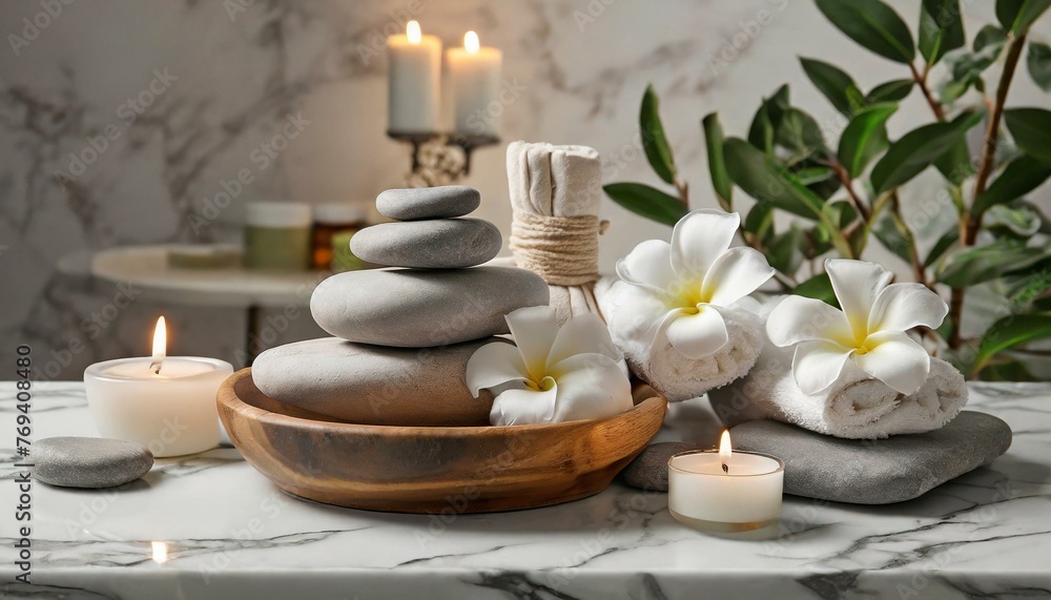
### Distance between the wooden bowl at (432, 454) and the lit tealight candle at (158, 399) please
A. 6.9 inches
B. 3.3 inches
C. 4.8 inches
A

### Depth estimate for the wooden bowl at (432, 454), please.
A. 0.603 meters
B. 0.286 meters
A

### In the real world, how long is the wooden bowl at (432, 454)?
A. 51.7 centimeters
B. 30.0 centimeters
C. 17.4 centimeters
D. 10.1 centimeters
C

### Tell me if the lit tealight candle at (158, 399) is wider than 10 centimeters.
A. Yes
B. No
B

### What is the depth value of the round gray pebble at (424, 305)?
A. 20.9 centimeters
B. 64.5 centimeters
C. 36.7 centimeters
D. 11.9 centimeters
B

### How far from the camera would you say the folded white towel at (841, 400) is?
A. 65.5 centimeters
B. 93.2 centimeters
A

